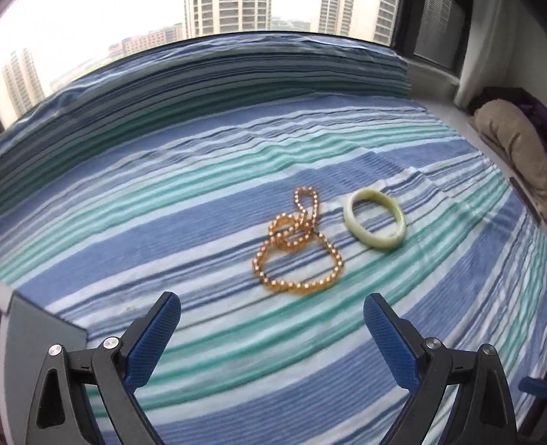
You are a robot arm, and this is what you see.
Looking through the camera, point <365, 358> is about 15.6 cm away.
Out of point <464, 213> and point <343, 91>, closest to the camera is point <464, 213>.
As the crow flies, point <464, 213> to point <380, 96> is 40.1 cm.
Judging by eye, point <380, 96> is 49.5 cm from the camera.
